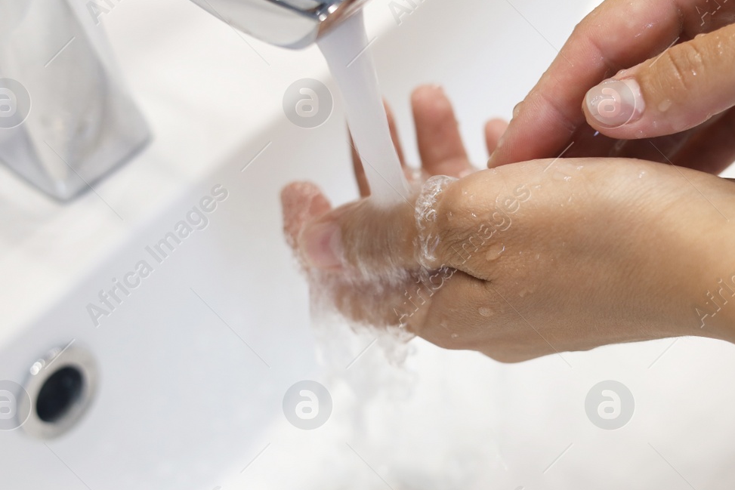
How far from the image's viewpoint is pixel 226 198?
0.53 meters

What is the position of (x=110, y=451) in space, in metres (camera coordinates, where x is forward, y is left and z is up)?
(0.52, 0.14, -0.11)

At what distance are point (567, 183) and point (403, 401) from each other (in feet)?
0.72

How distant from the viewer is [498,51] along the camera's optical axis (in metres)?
0.63

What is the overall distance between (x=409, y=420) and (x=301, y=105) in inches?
7.8

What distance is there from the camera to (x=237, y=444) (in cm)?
58

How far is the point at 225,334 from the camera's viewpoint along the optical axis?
556 millimetres

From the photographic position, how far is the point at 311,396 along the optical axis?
61cm

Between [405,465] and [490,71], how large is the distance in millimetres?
264

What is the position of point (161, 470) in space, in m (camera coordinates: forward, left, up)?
(0.55, 0.12, -0.13)

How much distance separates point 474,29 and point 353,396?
244 mm

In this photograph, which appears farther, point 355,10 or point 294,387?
point 294,387

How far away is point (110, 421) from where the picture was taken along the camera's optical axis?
51 cm

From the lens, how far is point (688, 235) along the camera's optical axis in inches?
14.5

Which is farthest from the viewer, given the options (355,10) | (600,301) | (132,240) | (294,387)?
(294,387)

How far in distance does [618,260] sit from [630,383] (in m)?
0.18

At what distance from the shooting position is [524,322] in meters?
0.45

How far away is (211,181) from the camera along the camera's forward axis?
0.52 metres

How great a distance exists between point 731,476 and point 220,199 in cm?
31

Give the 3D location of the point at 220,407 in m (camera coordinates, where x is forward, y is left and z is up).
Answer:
(0.57, 0.09, -0.10)

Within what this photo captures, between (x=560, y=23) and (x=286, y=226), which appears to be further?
(x=560, y=23)

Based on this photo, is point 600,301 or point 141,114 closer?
point 600,301

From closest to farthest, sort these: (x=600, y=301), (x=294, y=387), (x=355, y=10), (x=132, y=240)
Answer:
(x=355, y=10)
(x=600, y=301)
(x=132, y=240)
(x=294, y=387)
